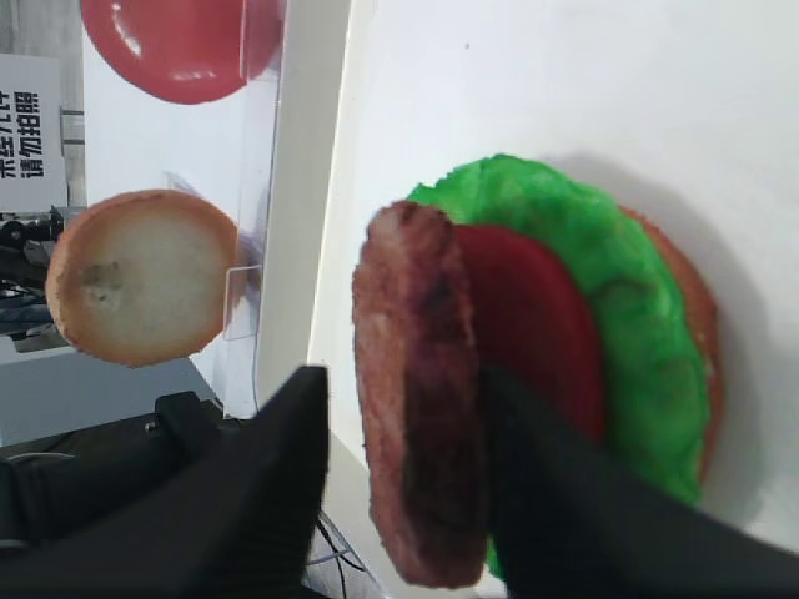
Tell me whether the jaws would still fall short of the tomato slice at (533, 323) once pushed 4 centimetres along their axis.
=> no
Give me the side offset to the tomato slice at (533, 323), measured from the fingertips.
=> 3.1 centimetres right.
